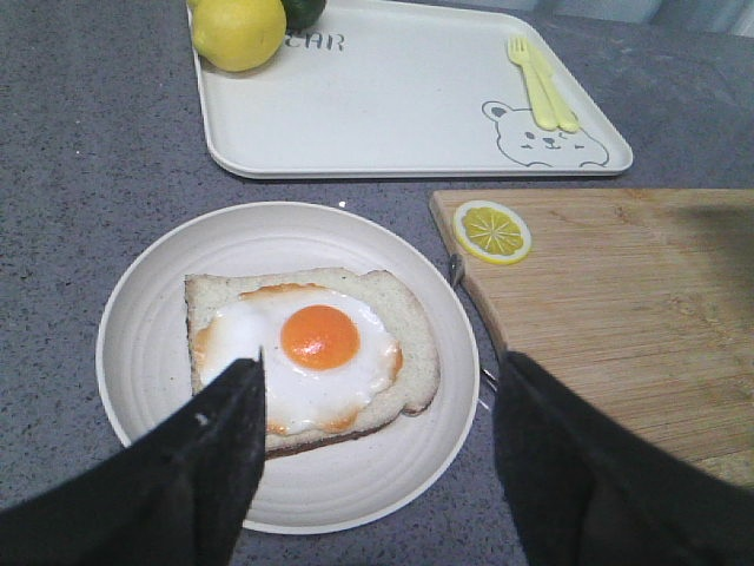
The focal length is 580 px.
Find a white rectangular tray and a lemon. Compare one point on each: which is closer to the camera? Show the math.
White rectangular tray: pixel (391, 89), depth ≈ 53.0 cm
Lemon: pixel (488, 229), depth ≈ 40.8 cm
Depths: 40.8 < 53.0
Answer: lemon
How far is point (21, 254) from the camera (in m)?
0.328
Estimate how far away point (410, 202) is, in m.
0.436
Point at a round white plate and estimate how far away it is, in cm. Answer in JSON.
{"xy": [342, 486], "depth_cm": 28.2}
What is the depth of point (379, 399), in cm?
30.1
